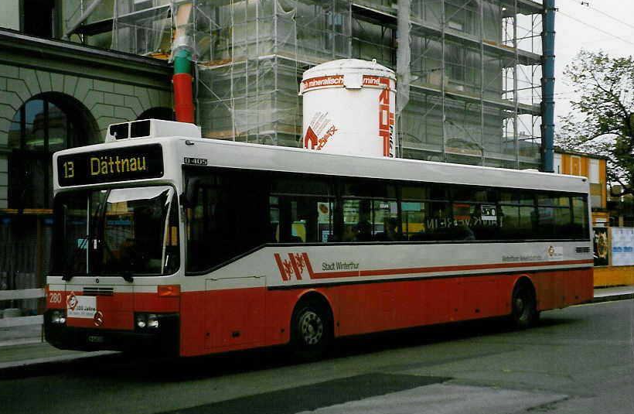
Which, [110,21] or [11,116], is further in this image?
[110,21]

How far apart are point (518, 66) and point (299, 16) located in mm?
10402

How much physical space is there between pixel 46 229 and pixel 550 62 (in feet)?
64.2

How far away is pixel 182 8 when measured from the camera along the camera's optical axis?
73.9ft

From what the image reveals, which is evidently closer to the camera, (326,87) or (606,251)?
(326,87)

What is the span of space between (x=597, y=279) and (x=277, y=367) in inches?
776

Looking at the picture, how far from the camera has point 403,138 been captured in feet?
85.0

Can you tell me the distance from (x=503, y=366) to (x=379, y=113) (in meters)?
11.1

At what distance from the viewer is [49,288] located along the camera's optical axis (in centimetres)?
1101

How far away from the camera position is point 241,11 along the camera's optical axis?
2229 cm

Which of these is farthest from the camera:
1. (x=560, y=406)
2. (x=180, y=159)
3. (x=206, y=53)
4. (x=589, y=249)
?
(x=206, y=53)

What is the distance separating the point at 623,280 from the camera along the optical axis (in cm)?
2919

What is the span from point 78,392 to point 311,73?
1296 cm

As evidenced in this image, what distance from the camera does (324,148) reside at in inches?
831

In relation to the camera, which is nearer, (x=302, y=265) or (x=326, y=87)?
(x=302, y=265)

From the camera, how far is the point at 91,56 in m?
19.4

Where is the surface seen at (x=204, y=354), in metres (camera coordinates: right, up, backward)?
(-1.38, -1.80, -10.22)

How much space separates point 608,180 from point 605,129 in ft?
14.9

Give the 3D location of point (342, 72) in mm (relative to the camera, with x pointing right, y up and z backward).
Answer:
(622, 3332, -20750)

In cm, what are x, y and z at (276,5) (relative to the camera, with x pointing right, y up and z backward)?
(-104, 514, -2143)

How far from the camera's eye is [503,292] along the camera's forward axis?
1557 centimetres

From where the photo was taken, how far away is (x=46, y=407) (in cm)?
864

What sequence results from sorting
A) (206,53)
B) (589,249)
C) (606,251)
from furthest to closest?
1. (606,251)
2. (206,53)
3. (589,249)
